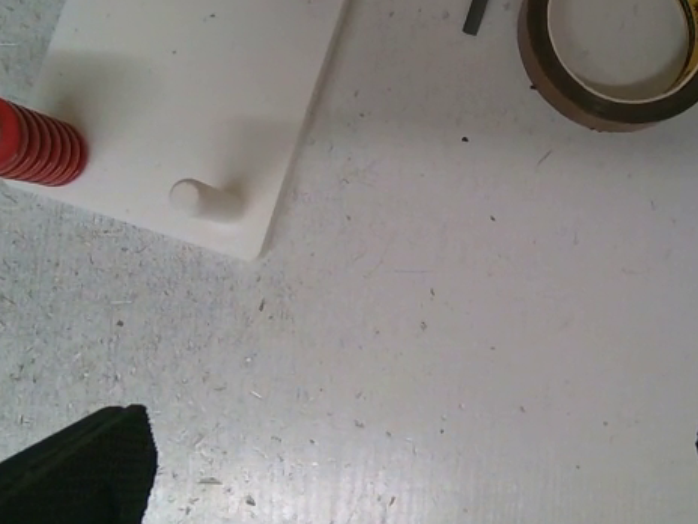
Question: fingertips to the white peg board at x=190, y=63, forward component along the gripper's axis only?
Answer: Around 198 millimeters

Question: Would the tool's pointing direction hit within 40 millimeters of the white peg board at x=190, y=63? Yes or no?
Answer: No

